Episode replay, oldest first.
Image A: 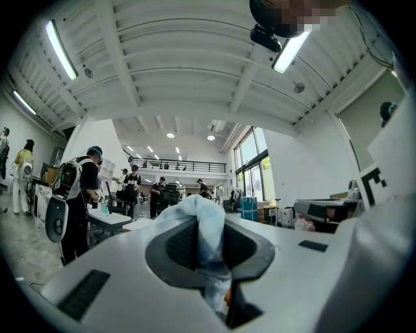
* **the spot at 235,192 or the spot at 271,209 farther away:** The spot at 235,192.
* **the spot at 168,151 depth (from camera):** 6.80 m.
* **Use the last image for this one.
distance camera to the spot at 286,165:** 2.60 m.
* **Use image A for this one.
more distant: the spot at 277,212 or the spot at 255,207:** The spot at 255,207.
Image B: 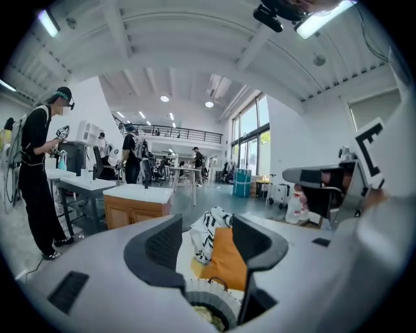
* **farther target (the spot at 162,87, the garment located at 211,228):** The spot at 162,87.
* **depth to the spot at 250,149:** 4.75 m.
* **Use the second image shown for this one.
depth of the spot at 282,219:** 1.50 m.
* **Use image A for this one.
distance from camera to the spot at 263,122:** 1.94 m.
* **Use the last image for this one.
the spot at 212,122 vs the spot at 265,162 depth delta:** 3.12 m.
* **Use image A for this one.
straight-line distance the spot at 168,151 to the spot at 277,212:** 7.04 m.
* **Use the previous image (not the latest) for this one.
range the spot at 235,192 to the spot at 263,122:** 4.68 m.
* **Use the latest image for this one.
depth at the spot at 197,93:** 5.22 m.
